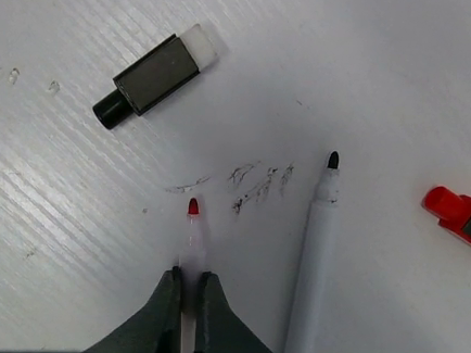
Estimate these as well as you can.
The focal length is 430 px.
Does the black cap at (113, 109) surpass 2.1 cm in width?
No.
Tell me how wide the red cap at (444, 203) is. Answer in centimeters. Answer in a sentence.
In reality, the red cap at (444, 203) is 1.3 cm wide.
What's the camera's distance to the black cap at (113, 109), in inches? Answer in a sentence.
The black cap at (113, 109) is at a depth of 5.1 in.
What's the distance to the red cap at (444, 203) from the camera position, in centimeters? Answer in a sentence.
In this image, the depth of the red cap at (444, 203) is roughly 14.1 cm.
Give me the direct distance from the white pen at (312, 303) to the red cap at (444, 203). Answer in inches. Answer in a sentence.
A string stretched from the white pen at (312, 303) to the red cap at (444, 203) would measure 2.2 in.
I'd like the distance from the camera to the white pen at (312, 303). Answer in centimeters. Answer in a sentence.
The camera is separated from the white pen at (312, 303) by 15.6 cm.
